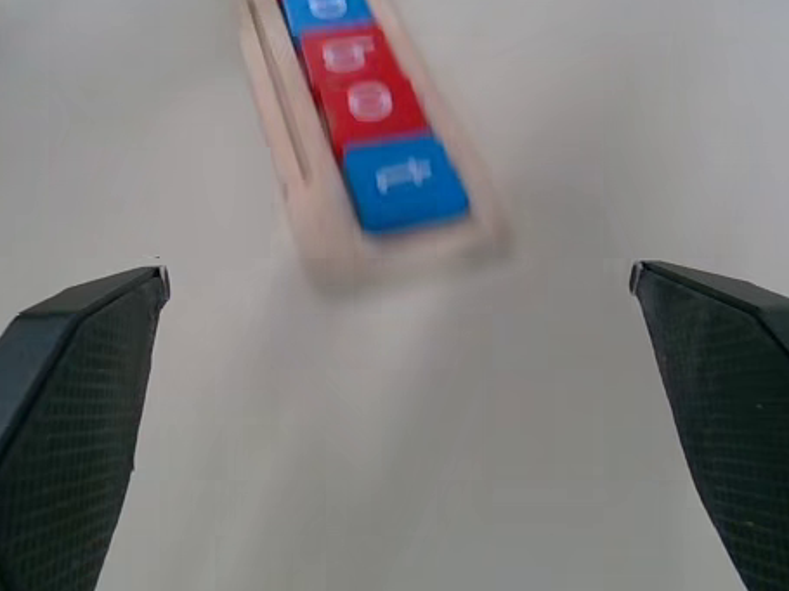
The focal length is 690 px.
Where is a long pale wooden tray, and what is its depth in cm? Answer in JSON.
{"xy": [344, 257], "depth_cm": 20.2}
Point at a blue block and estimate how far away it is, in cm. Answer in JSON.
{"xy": [403, 182], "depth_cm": 21.8}
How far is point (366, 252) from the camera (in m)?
0.203
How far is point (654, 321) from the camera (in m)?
0.100
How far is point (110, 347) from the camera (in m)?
0.080
